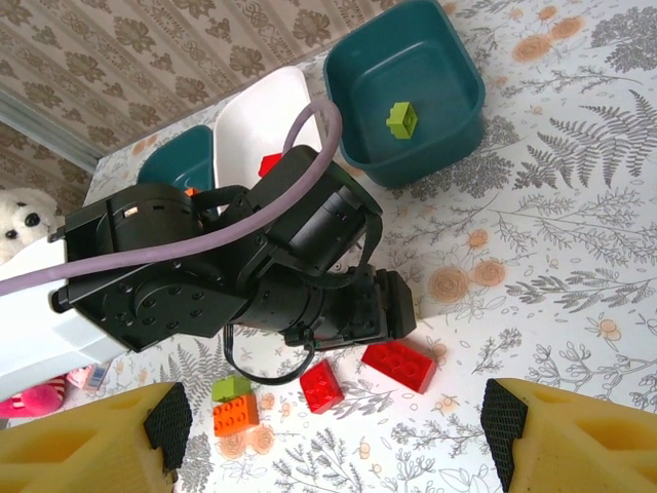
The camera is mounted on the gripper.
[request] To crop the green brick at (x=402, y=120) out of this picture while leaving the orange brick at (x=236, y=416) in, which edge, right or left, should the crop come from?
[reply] right
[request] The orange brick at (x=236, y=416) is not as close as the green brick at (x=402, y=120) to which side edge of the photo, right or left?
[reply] right
